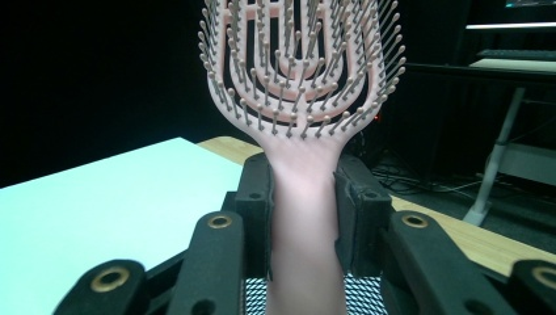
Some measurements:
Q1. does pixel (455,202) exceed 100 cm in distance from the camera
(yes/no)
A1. Yes.

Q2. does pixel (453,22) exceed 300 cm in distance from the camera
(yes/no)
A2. No.

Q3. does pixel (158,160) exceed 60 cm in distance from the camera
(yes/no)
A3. No.

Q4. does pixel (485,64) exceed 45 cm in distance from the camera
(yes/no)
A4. Yes.

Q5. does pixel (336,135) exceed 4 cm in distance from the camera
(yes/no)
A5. Yes.

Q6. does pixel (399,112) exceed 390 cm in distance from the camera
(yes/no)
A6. No.

